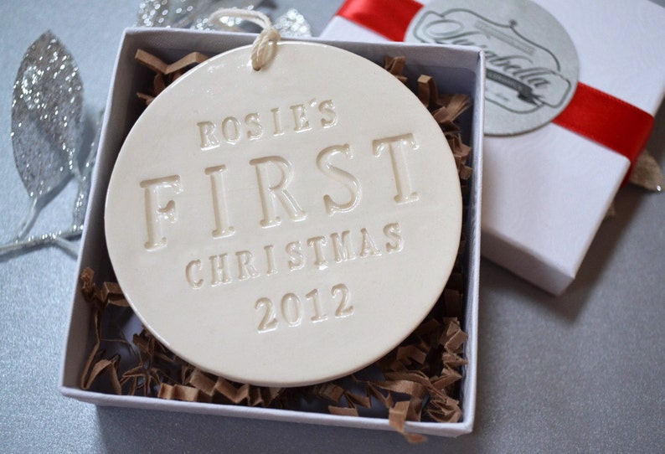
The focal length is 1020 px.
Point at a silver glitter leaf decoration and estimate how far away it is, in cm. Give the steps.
Location: (45, 120)
Edge pixels: (23, 235), (50, 33)
Size in the image = sqrt((50 - 23)^2 + (235 - 33)^2) = 204 px
Real size: about 5.3 cm
Depth = focal length * real size / size in the image = 1020 * 5.3 / 204 = 26.5 cm
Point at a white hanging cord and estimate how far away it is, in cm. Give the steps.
Location: (263, 38)
Edge pixels: (229, 7), (274, 54)
Size in the image = sqrt((274 - 229)^2 + (54 - 7)^2) = 65 px
Real size: about 1.5 cm
Depth = focal length * real size / size in the image = 1020 * 1.5 / 65 = 23.5 cm
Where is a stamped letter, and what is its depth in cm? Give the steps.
Location: (159, 208)
Edge pixels: (153, 250), (164, 177)
Size in the image = sqrt((164 - 153)^2 + (250 - 177)^2) = 74 px
Real size: about 1.7 cm
Depth = focal length * real size / size in the image = 1020 * 1.7 / 74 = 23.4 cm
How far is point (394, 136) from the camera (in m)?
0.235
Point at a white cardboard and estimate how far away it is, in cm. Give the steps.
Location: (124, 116)
Edge pixels: (80, 256), (479, 166)
Size in the image = sqrt((479 - 80)^2 + (256 - 166)^2) = 409 px
Real size: about 9.6 cm
Depth = focal length * real size / size in the image = 1020 * 9.6 / 409 = 23.9 cm
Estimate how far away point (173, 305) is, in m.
0.223
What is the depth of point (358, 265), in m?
0.226
